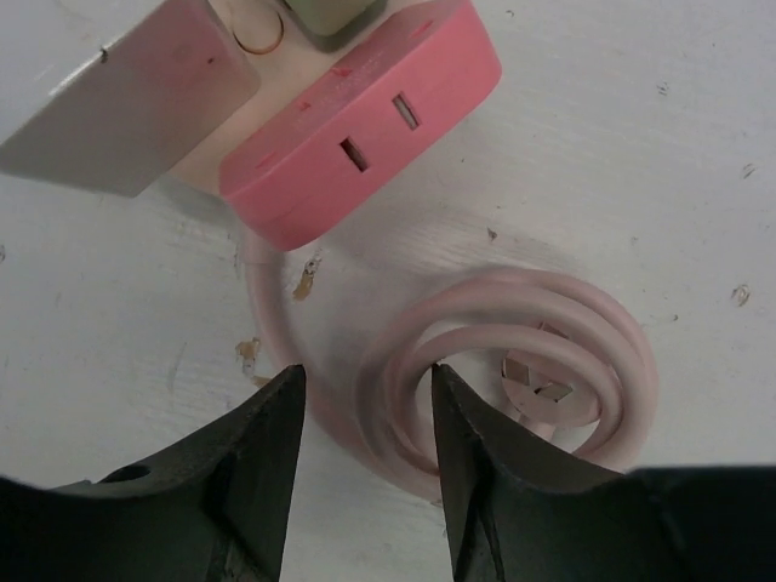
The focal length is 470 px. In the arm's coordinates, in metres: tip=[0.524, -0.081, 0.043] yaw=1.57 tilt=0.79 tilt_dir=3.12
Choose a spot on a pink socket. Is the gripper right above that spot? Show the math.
Pink socket: at (363, 123)
Where the gripper would land: (370, 367)
Offset right in the picture ≈ 0.000 m
Offset up in the picture ≈ 0.059 m
Picture right, in the arm's axes = (cos(yaw), sin(yaw)) = (cos(1.57), sin(1.57)) = (0.001, 1.000)
Picture up, in the arm's axes = (-sin(yaw), cos(yaw)) = (-1.000, 0.001)
Move = offset right × picture right + offset up × picture up = 0.000 × (0.001, 1.000) + 0.059 × (-1.000, 0.001) = (-0.059, 0.000) m
New position = tip + move = (0.524, -0.081) + (-0.059, 0.000) = (0.465, -0.081) m
Distance to move = √((-0.059)² + 0.000²) = 0.059 m
Lined up (within 0.02 m)? 0.059 ≥ 0.02, so no
